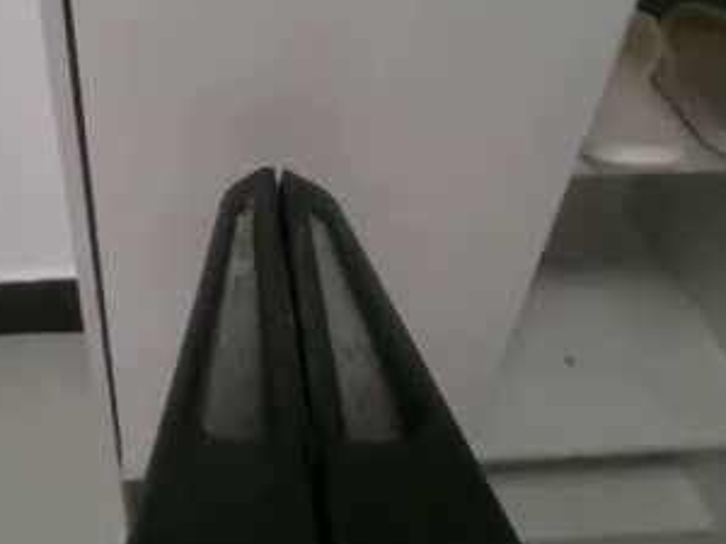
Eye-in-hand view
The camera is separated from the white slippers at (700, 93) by 53.1 cm.
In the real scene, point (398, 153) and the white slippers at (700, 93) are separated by 26.6 cm, point to point.
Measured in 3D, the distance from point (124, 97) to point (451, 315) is 21.5 cm.
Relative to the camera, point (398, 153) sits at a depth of 35.5 cm.
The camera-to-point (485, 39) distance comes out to 32.7 cm.
